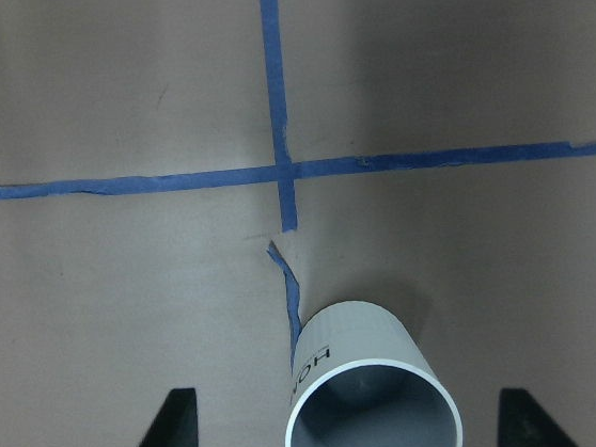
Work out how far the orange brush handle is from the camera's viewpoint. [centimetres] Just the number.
Not found.
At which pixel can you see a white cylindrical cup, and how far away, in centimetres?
column 372, row 413, 31.1 cm
